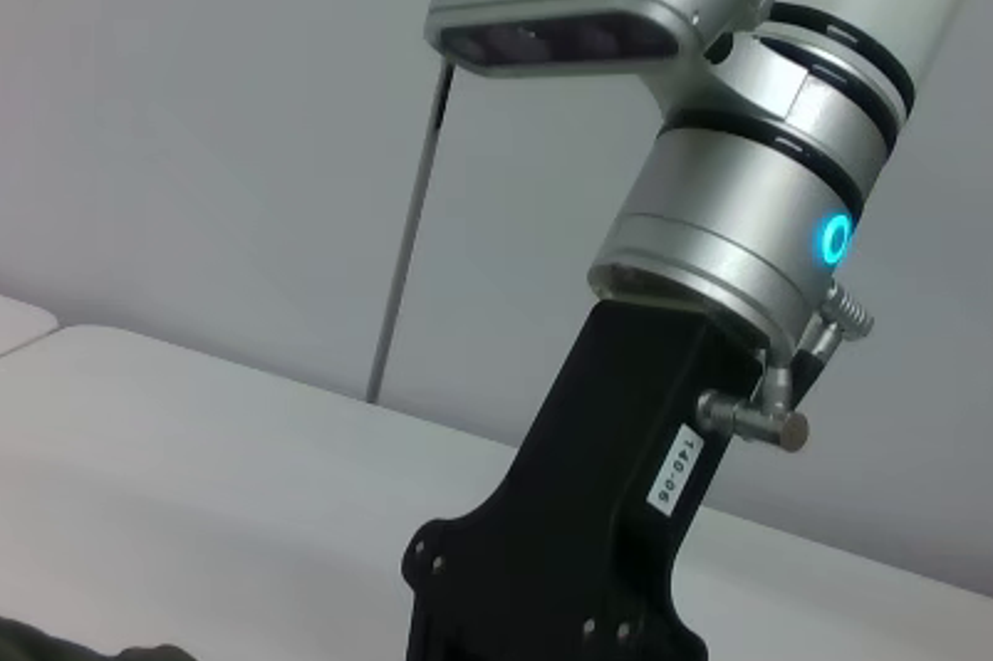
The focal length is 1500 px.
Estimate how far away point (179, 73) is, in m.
0.82
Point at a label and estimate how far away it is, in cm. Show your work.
Pixel: (677, 466)
Edges: (658, 507), (694, 431)
Apparent span = √((694 − 658)² + (507 − 431)²) = 84 px
Actual span ≈ 2.1 cm
Depth = focal length × actual span ÷ apparent span = 1500 × 2.1 ÷ 84 = 37.5 cm
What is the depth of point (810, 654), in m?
0.65
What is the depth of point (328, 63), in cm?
79.8
